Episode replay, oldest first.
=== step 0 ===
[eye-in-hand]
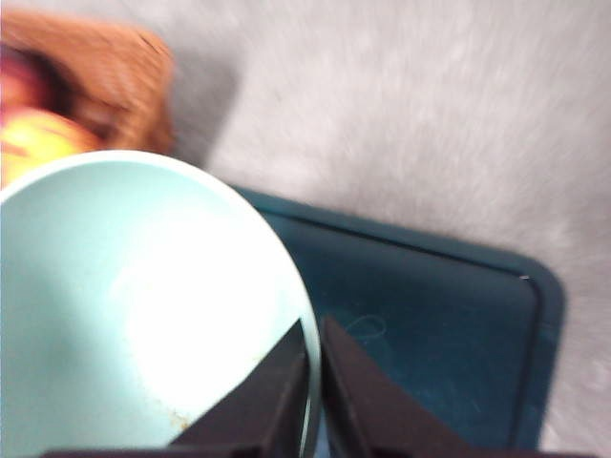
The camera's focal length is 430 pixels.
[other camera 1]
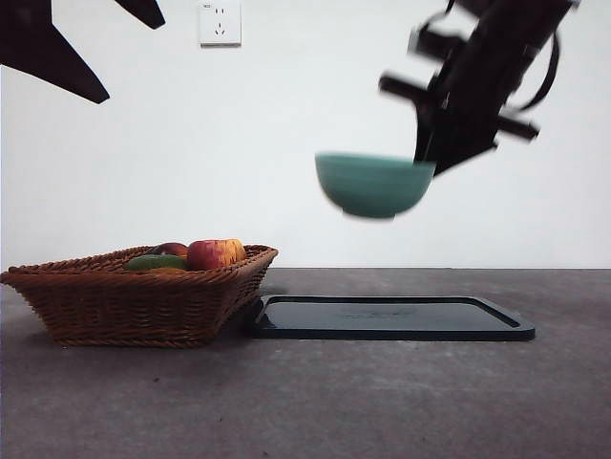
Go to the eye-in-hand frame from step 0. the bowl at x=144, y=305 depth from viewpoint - 15.3 centimeters.
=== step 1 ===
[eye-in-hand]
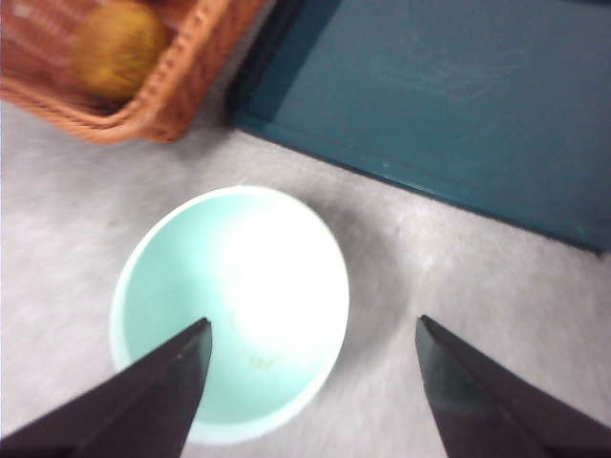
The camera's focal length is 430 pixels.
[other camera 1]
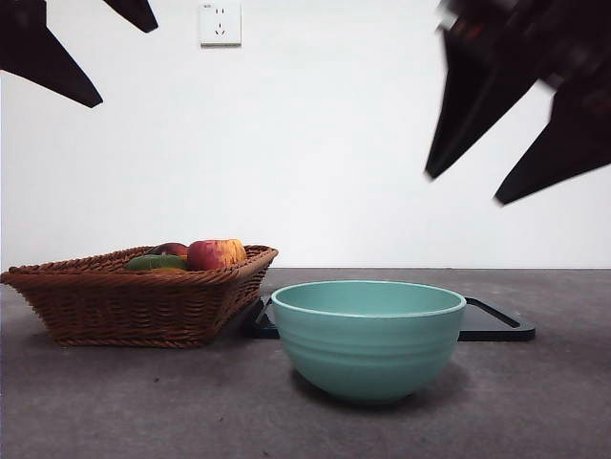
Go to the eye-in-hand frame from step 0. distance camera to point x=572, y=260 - 24.3 centimeters.
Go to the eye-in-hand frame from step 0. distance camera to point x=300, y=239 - 27.9 centimeters.
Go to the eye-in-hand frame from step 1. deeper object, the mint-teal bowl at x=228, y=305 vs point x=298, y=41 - Point x=298, y=41.
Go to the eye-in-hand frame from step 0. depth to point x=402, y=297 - 25.4 centimeters.
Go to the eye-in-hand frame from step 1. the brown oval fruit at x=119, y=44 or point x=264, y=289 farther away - The brown oval fruit at x=119, y=44.
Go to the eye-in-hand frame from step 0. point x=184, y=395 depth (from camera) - 14.9 centimeters.
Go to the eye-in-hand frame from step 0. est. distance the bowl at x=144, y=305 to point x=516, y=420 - 19.2 centimeters.
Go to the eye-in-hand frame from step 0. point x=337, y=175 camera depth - 29.0 centimeters.
